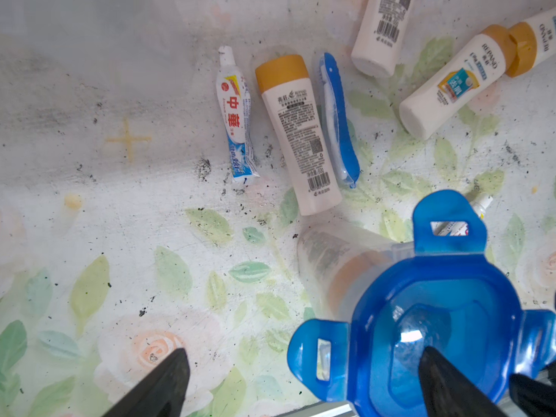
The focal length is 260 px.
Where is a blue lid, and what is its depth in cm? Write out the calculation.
Pixel: (442, 301)
Edges: (345, 399), (499, 270)
Size in the image = sqrt((499 - 345)^2 + (399 - 270)^2) = 201 px
Physical size: about 7.9 cm
Depth = focal length * physical size / size in the image = 260 * 7.9 / 201 = 10.2 cm
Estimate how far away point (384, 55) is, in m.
0.21
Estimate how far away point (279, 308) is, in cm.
24.8
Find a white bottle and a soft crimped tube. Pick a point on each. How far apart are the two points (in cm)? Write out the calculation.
White bottle: pixel (283, 80), depth: about 19.8 cm
Soft crimped tube: pixel (233, 93), depth: about 20.4 cm
Gap across the image: about 4.1 cm
Depth gap = 20.4 - 19.8 = 0.6 cm
Straight-line distance = sqrt(gap across the image^2 + depth gap^2) = sqrt(4.1^2 + 0.6^2) = 4.1 cm
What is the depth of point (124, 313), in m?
0.22
